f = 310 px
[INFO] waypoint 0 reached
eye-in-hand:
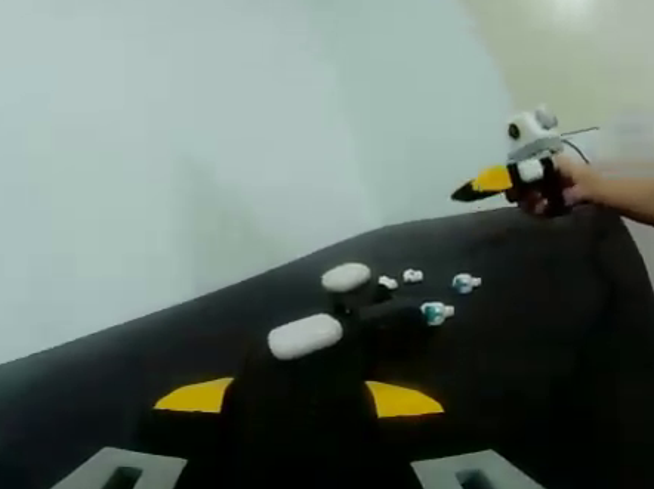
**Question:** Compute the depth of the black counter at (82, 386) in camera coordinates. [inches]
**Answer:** 8.7 inches

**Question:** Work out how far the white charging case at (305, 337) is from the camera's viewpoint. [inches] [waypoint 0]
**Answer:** 9.1 inches

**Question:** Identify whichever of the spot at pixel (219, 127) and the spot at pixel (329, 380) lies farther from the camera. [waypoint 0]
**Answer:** the spot at pixel (219, 127)

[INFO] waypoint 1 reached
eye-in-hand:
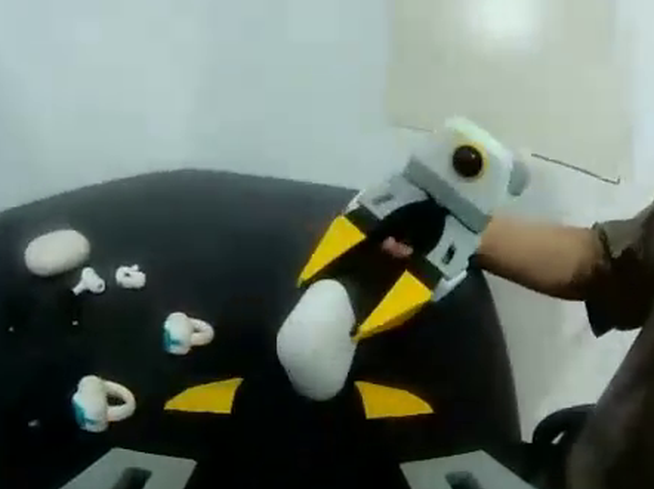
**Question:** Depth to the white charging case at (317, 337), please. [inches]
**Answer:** 4.7 inches

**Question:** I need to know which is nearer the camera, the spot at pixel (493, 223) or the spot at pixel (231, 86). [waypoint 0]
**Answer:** the spot at pixel (493, 223)

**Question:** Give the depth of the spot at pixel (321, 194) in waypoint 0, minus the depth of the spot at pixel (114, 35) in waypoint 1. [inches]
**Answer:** 17.1 inches

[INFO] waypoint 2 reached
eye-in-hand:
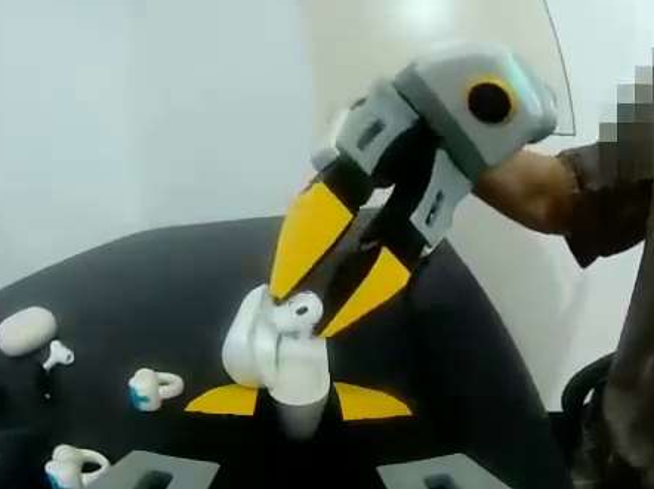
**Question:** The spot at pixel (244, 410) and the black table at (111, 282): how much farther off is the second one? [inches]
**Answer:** 9.1 inches

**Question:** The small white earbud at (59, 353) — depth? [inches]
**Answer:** 5.7 inches

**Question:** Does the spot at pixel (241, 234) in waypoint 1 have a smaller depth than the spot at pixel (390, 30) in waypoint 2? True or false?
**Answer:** true

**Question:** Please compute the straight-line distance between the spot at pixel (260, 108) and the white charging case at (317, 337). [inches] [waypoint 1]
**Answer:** 26.7 inches

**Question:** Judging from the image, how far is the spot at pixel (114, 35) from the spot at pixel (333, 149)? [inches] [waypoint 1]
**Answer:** 22.0 inches

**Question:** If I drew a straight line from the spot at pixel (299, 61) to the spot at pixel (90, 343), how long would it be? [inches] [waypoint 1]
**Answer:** 26.6 inches

